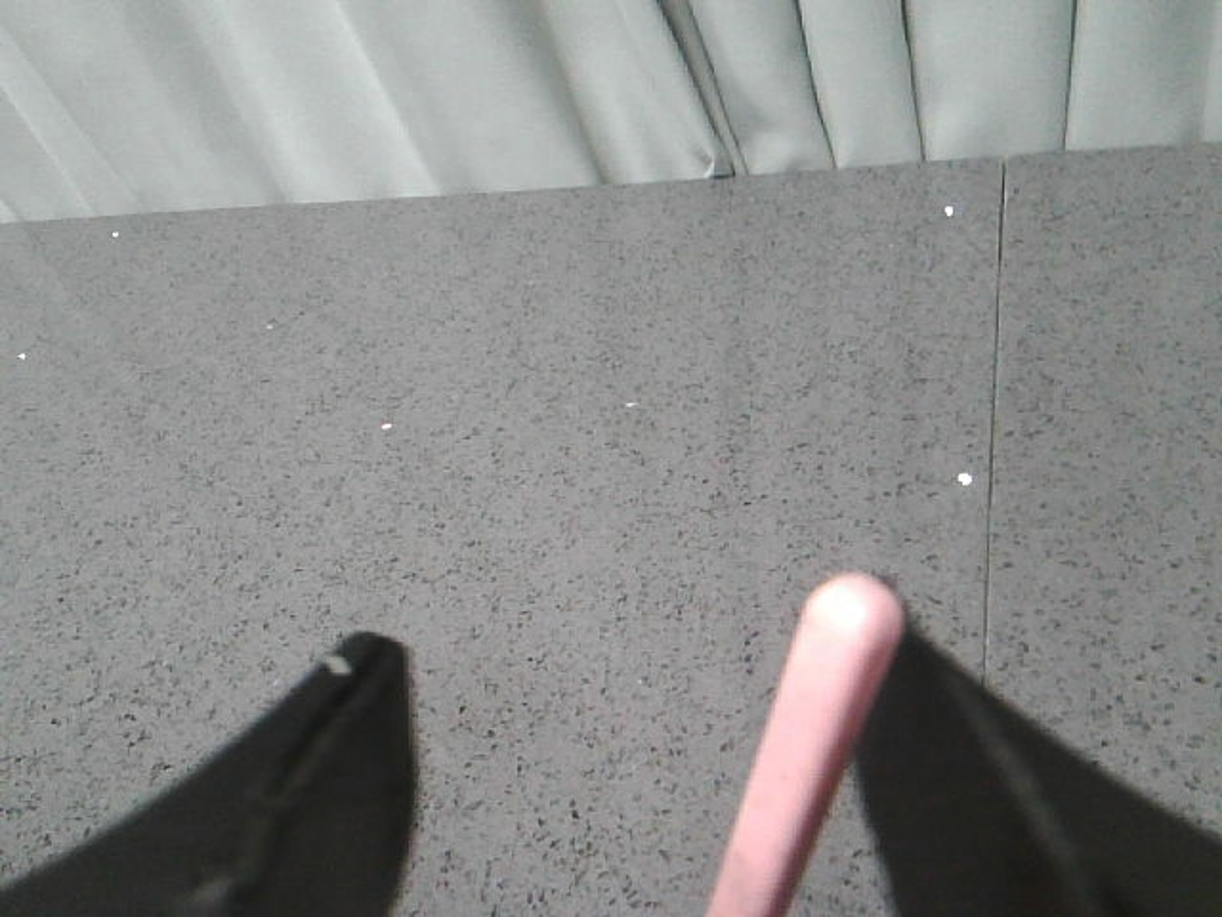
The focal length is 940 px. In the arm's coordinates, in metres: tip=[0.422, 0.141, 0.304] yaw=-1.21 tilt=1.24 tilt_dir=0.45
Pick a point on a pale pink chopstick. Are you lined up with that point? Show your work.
Pale pink chopstick: pixel (850, 629)
Where the gripper would land if lowered straight down: below the image
Offset right in the image ≈ 0.027 m
Offset up in the image ≈ -0.013 m, ignoring height (the point only appears above the landing spot because of the viewpoint)
Image right, in the arm's axes = (cos(yaw), sin(yaw)) = (cos(-1.21), sin(-1.21)) = (0.353, -0.936)
Image up, in the arm's axes = (-sin(yaw), cos(yaw)) = (0.936, 0.353)
Move = offset right · image right + offset up · image up = 0.027 · (0.353, -0.936) + (-0.013) · (0.936, 0.353) = (-0.003, -0.030) m
Target = tip + move = (0.422, 0.141) + (-0.003, -0.030) = (0.419, 0.111) m
Distance to move = √((-0.003)² + (-0.030)²) = 0.030 m
Lined up (within 0.02 m)? 0.030 ≥ 0.02, so no
